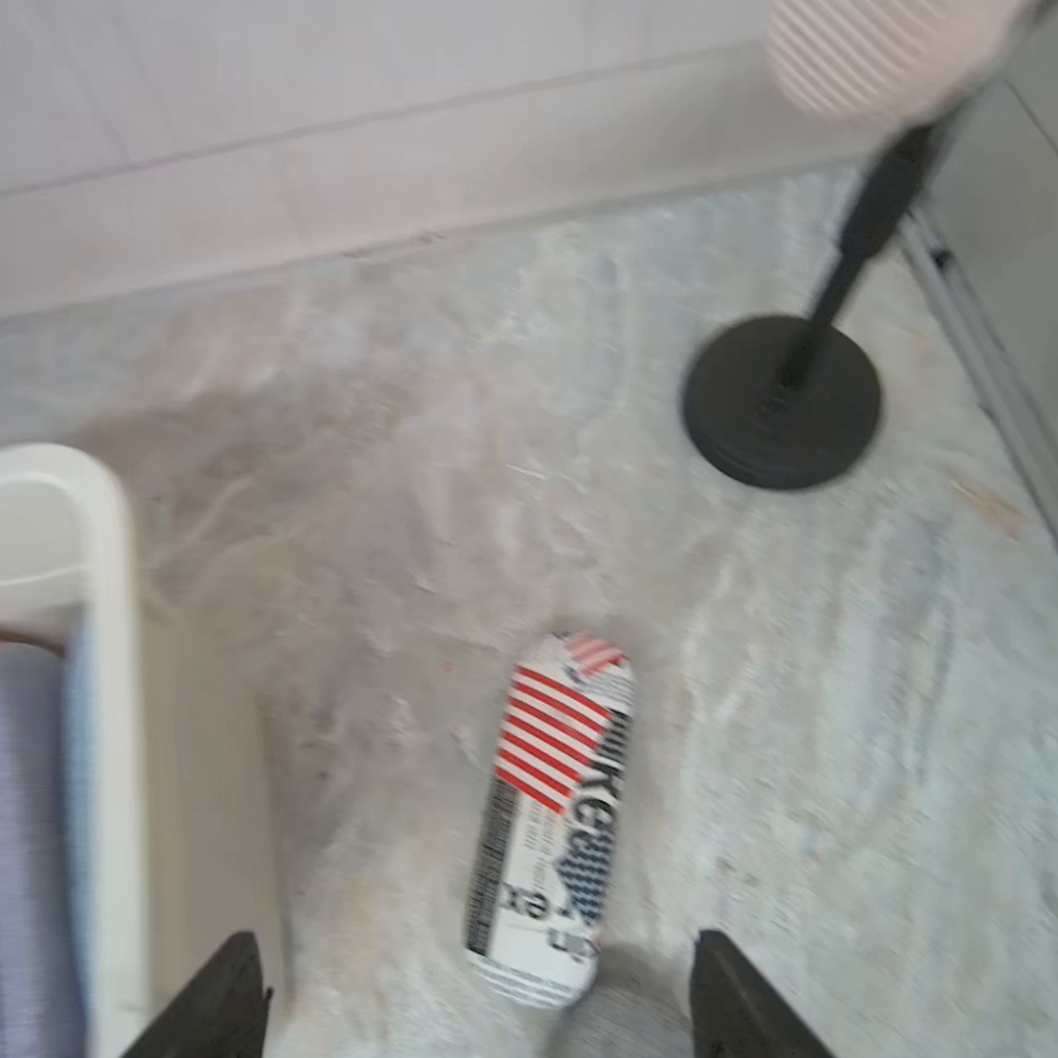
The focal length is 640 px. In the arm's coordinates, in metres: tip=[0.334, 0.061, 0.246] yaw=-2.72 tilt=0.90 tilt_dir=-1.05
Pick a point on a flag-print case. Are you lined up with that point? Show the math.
Flag-print case: pixel (557, 801)
Where the gripper would land if lowered straight down: (524, 931)
Offset right in the picture ≈ 0.016 m
Offset up in the picture ≈ 0.051 m
Picture right, in the arm's axes = (cos(yaw), sin(yaw)) = (cos(-2.72), sin(-2.72)) = (-0.912, -0.409)
Picture up, in the arm's axes = (-sin(yaw), cos(yaw)) = (0.409, -0.912)
Move = offset right · picture right + offset up · picture up = 0.016 · (-0.912, -0.409) + 0.051 · (0.409, -0.912) = (0.006, -0.053) m
Target = tip + move = (0.334, 0.061) + (0.006, -0.053) = (0.340, 0.008) m
Length of the move = √(0.006² + (-0.053)²) = 0.053 m
Lined up (within 0.02 m)? 0.053 ≥ 0.02, so no
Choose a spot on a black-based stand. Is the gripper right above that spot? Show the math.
Black-based stand: pixel (780, 403)
Where the gripper would land if lowered straight down: (524, 931)
Offset right in the picture ≈ 0.157 m
Offset up in the picture ≈ 0.264 m
Picture right, in the arm's axes = (cos(yaw), sin(yaw)) = (cos(-2.72), sin(-2.72)) = (-0.912, -0.409)
Picture up, in the arm's axes = (-sin(yaw), cos(yaw)) = (0.409, -0.912)
Move = offset right · picture right + offset up · picture up = 0.157 · (-0.912, -0.409) + 0.264 · (0.409, -0.912) = (-0.035, -0.305) m
Target = tip + move = (0.334, 0.061) + (-0.035, -0.305) = (0.299, -0.244) m
Length of the move = √((-0.035)² + (-0.305)²) = 0.307 m
Lined up (within 0.02 m)? 0.307 ≥ 0.02, so no
